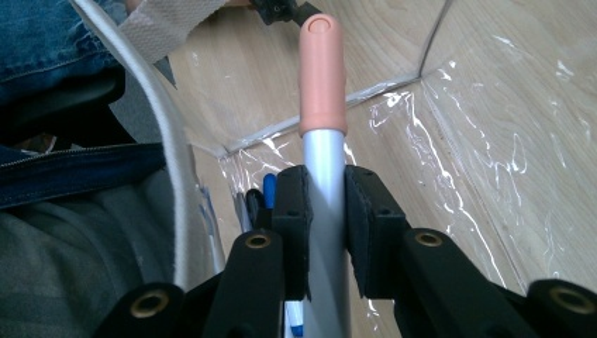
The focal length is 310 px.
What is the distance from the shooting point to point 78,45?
30.9cm

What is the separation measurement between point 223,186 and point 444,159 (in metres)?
0.201

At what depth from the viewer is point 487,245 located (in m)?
0.241

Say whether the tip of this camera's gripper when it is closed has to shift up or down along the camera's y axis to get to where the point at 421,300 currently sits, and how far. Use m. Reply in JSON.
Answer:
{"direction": "down", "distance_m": 0.019}

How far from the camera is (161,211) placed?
35.1 cm

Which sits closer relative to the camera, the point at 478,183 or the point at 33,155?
the point at 478,183

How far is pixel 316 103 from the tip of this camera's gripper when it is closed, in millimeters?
31

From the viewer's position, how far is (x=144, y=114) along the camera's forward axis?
1.121 metres

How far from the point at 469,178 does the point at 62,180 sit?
0.387 metres

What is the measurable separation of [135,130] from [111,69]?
2.802 feet

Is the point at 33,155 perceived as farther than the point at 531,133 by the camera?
Yes

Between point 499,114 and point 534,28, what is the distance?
0.096m

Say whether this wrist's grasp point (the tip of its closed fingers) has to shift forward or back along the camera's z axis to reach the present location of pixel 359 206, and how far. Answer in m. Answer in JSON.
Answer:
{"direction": "back", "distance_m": 0.029}

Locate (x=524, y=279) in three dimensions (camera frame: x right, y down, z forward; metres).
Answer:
(0.173, 0.084, 0.231)

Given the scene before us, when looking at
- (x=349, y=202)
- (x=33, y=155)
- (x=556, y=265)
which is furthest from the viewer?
(x=33, y=155)

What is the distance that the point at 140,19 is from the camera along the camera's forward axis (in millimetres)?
134

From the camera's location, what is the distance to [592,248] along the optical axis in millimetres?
230

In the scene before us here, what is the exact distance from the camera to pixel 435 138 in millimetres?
272

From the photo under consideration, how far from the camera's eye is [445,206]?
25.5 centimetres

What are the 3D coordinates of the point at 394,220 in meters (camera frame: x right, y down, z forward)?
(0.023, 0.012, 0.073)

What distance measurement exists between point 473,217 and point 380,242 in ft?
0.707

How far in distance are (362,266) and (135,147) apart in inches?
15.36

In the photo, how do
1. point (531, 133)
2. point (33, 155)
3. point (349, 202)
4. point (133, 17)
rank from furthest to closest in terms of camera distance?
1. point (33, 155)
2. point (531, 133)
3. point (133, 17)
4. point (349, 202)

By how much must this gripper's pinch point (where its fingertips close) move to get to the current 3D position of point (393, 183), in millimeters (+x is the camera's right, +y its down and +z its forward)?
(74, 6, 154)

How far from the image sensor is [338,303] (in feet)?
0.295

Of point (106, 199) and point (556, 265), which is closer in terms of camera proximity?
point (556, 265)

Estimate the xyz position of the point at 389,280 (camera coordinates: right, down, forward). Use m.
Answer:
(0.023, 0.028, 0.076)
